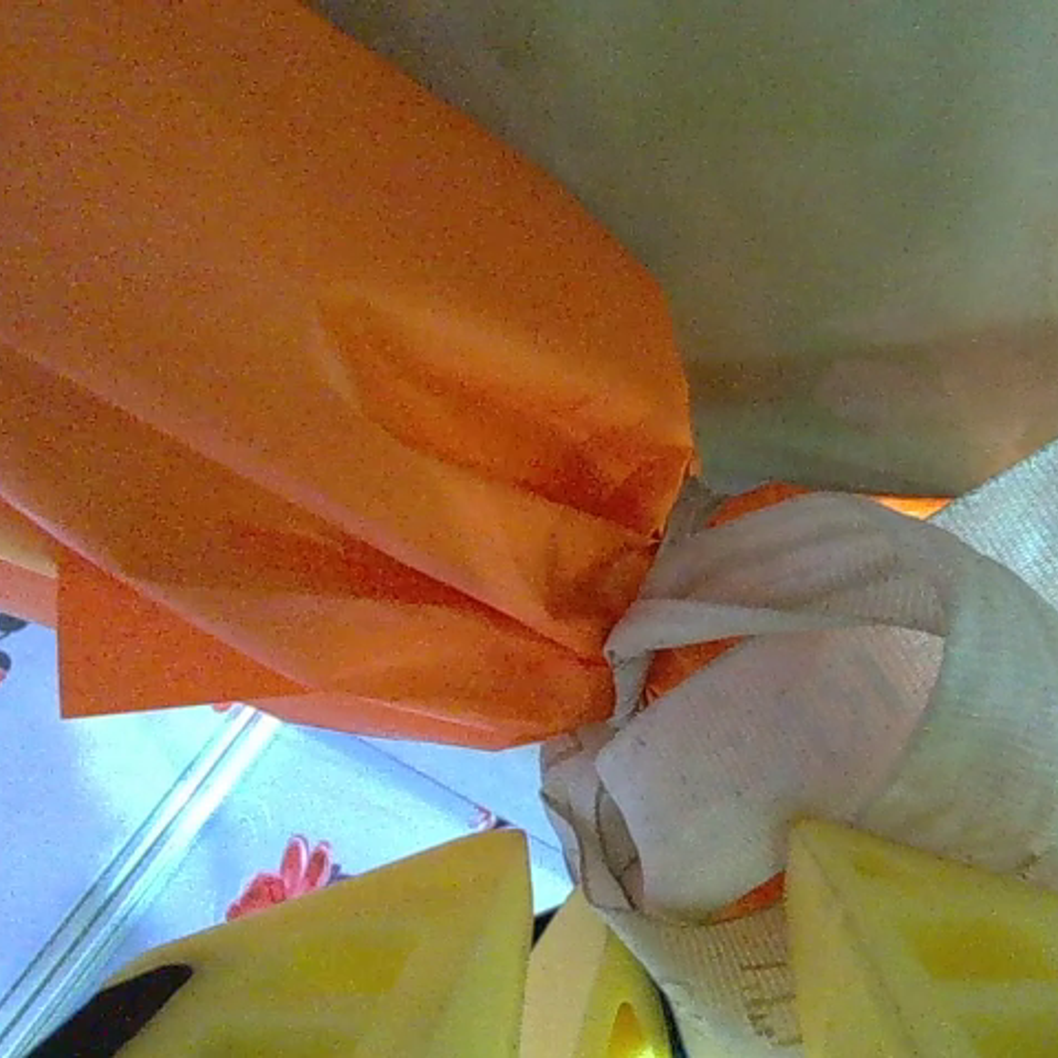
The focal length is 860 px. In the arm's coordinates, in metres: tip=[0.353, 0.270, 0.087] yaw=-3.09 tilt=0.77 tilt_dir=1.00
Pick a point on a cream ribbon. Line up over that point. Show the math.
Cream ribbon: at (880, 706)
Spot straight below the gripper: (697, 792)
Gap right in the picture ≈ 0.013 m
Gap up in the picture ≈ 0.012 m
Picture right, in the arm's axes = (cos(yaw), sin(yaw)) = (cos(-3.09), sin(-3.09)) = (-0.999, -0.052)
Picture up, in the arm's axes = (-sin(yaw), cos(yaw)) = (0.052, -0.999)
Move = gap right × picture right + gap up × picture up = 0.013 × (-0.999, -0.052) + 0.012 × (0.052, -0.999) = (-0.012, -0.013) m
New position = tip + move = (0.353, 0.270) + (-0.012, -0.013) = (0.341, 0.257) m
Distance to move = √((-0.012)² + (-0.013)²) = 0.018 m
Lined up before moving (within 0.02 m)? 0.018 < 0.02, so yes
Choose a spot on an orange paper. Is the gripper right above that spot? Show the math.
Orange paper: at (307, 375)
Spot straight below the gripper: (697, 792)
Gap right in the picture ≈ -0.046 m
Gap up in the picture ≈ 0.038 m
Picture right, in the arm's axes = (cos(yaw), sin(yaw)) = (cos(-3.09), sin(-3.09)) = (-0.999, -0.052)
Picture up, in the arm's axes = (-sin(yaw), cos(yaw)) = (0.052, -0.999)
Move = gap right × picture right + gap up × picture up = -0.046 × (-0.999, -0.052) + 0.038 × (0.052, -0.999) = (0.048, -0.036) m
New position = tip + move = (0.353, 0.270) + (0.048, -0.036) = (0.401, 0.234) m
Distance to move = √(0.048² + (-0.036)²) = 0.060 m
Lined up (within 0.02 m)? 0.060 ≥ 0.02, so no
